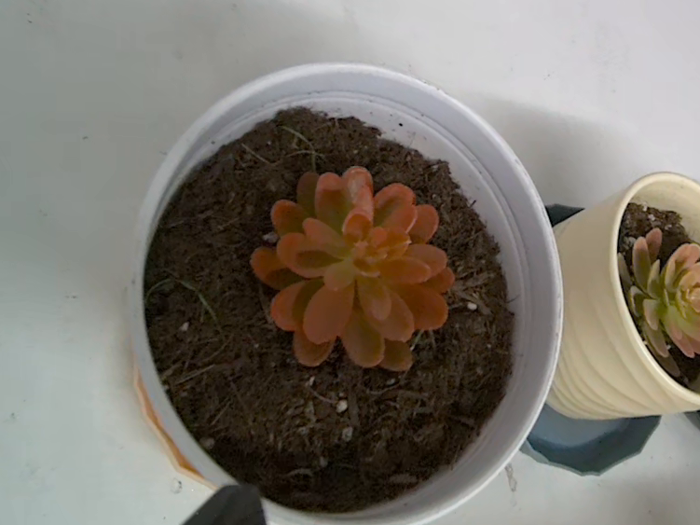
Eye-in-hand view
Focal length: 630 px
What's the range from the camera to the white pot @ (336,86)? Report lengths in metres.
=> Around 0.214m.
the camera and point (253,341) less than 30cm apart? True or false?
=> True.
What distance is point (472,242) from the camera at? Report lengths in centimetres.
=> Around 23.4cm.
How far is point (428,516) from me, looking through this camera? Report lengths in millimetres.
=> Around 180mm.
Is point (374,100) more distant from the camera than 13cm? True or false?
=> True.
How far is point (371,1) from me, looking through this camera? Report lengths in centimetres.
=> Around 36.3cm.
